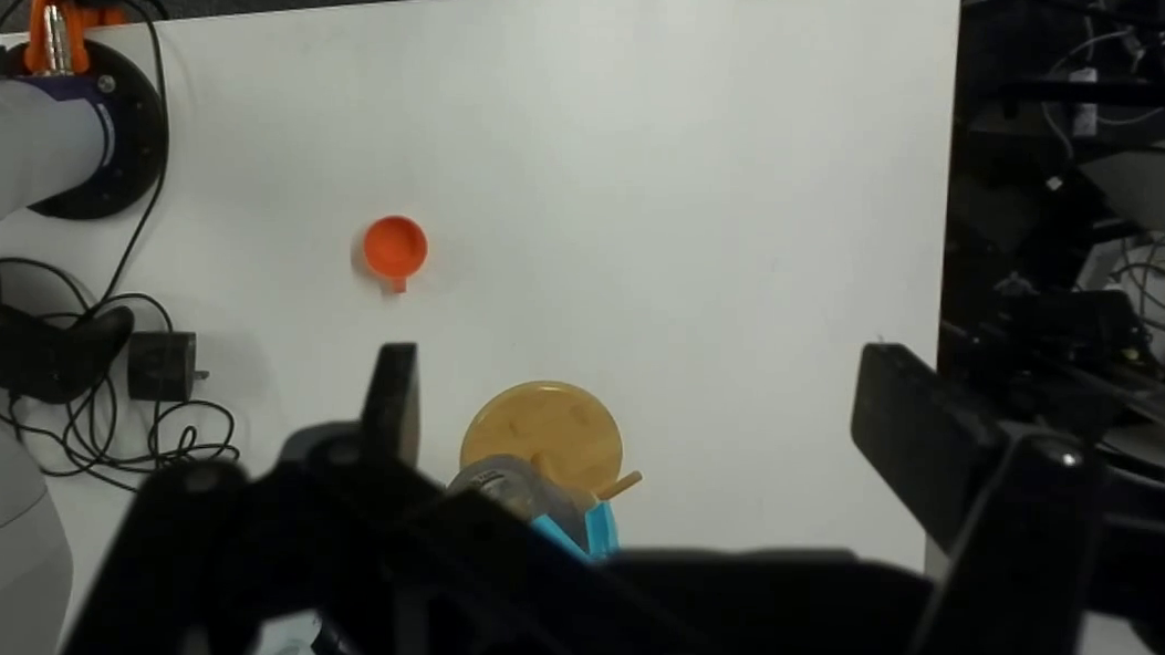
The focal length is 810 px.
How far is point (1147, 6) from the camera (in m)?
1.012
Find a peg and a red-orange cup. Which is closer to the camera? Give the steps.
Peg: pixel (624, 485), depth: about 83.5 cm
Red-orange cup: pixel (395, 246), depth: about 75.0 cm
Compare the depths: 75.0 < 83.5
Closer to the camera: red-orange cup
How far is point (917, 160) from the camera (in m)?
0.776
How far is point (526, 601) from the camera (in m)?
0.081
